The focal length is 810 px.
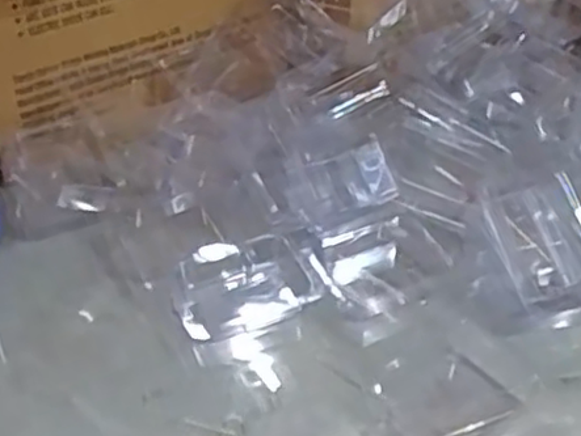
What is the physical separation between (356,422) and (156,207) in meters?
0.212

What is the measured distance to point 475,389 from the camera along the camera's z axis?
483mm

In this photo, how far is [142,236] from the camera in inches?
22.81

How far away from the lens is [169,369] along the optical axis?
0.494 m

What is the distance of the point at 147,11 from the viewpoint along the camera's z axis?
625 mm

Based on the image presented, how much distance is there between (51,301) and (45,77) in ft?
0.561

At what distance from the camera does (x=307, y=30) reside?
65.2 cm

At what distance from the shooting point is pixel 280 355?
0.501 m

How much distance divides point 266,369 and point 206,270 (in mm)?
76

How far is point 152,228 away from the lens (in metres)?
0.575

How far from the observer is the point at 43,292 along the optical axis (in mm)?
548

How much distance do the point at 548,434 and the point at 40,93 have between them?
1.369ft

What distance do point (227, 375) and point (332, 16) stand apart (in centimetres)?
31.2

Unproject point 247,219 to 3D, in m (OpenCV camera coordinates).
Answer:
(-0.031, 0.000, 0.572)

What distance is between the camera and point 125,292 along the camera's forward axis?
548mm

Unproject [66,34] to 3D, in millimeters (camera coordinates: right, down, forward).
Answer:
(-167, -137, 589)

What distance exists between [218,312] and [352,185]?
140 millimetres

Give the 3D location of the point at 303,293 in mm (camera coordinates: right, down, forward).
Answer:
(8, 49, 539)
